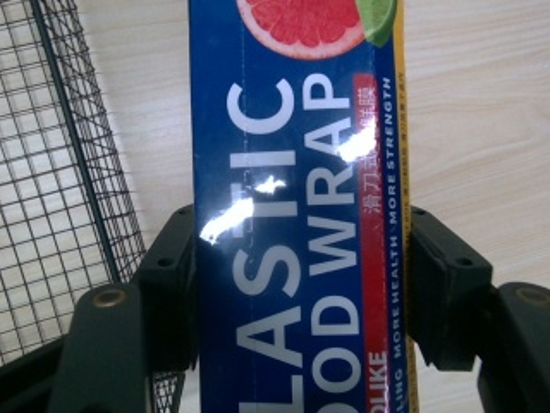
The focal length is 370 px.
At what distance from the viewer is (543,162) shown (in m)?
0.280

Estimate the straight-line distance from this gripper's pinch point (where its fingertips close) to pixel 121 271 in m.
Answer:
0.165

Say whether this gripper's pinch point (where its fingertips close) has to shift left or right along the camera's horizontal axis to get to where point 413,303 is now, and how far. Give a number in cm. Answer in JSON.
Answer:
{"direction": "right", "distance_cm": 2.2}

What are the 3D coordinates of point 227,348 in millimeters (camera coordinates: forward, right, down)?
(71, -9, 27)

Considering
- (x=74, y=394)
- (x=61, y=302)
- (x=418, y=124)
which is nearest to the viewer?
(x=74, y=394)

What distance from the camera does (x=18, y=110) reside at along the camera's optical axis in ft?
0.723

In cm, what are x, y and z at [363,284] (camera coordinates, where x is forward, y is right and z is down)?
(7.2, 1.7, 1.5)

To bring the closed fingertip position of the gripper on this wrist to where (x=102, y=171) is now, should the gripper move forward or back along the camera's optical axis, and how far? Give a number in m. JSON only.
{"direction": "forward", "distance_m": 0.117}

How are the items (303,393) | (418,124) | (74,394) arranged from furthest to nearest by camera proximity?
(418,124) > (303,393) > (74,394)

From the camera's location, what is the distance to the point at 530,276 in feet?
0.931

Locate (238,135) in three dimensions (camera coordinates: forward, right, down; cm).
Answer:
(7.2, -0.7, -1.4)

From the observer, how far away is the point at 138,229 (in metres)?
0.236

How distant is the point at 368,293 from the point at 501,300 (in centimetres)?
2.2

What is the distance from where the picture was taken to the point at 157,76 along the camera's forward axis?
0.761 feet

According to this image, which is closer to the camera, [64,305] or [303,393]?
[303,393]

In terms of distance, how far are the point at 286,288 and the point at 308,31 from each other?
0.050m

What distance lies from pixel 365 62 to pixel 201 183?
40mm

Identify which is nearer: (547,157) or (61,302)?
(61,302)

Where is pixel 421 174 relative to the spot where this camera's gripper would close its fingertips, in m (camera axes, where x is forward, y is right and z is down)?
(0.152, 0.097, -0.029)

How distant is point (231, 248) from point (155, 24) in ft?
0.692

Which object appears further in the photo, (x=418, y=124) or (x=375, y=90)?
(x=418, y=124)

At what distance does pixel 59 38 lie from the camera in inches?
8.64

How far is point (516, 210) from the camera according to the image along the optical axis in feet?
0.914

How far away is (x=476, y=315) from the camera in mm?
70

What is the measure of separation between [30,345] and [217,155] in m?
0.236

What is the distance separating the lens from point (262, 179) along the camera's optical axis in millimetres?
71

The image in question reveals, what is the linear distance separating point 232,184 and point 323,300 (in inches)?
1.10
